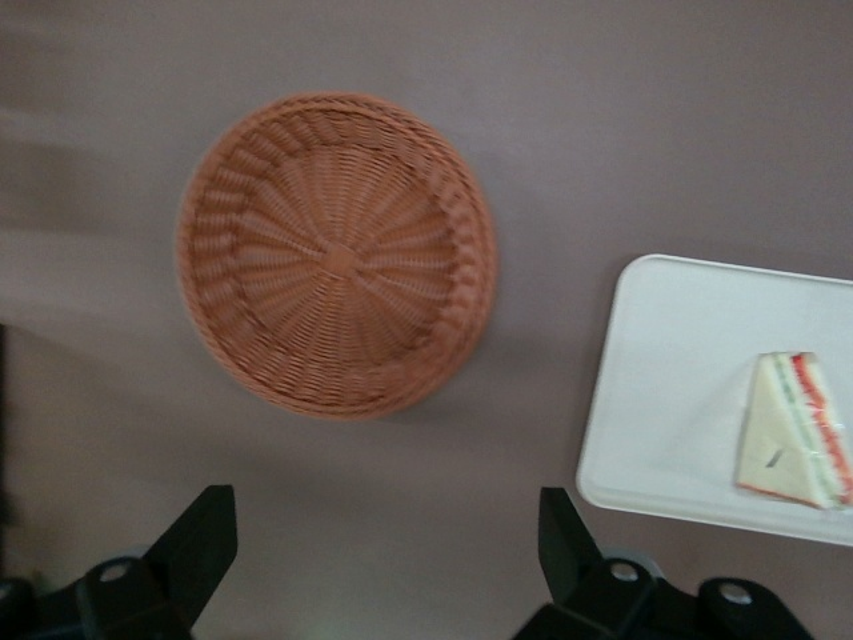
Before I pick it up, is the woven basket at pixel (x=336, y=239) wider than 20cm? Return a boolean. True
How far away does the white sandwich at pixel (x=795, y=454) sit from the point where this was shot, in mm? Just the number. 457
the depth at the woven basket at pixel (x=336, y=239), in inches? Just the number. 19.6
